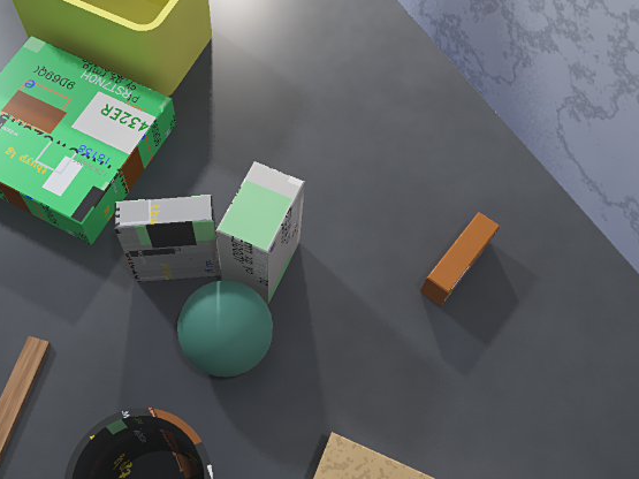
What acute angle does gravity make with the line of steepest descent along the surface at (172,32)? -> 0 deg
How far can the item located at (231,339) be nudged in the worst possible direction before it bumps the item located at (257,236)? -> 0.004 m
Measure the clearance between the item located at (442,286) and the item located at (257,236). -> 0.078 m
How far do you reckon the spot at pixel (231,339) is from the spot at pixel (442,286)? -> 0.126 m
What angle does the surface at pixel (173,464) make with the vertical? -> 90 deg
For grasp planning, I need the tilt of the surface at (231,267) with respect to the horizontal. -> 90 deg
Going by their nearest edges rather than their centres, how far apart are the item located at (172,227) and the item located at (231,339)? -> 0.016 m
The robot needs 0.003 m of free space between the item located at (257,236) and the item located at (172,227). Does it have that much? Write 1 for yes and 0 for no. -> 1
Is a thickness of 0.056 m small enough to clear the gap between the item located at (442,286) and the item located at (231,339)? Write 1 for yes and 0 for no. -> 1
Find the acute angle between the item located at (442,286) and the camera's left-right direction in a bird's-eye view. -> 52 deg
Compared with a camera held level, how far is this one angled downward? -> 65 deg
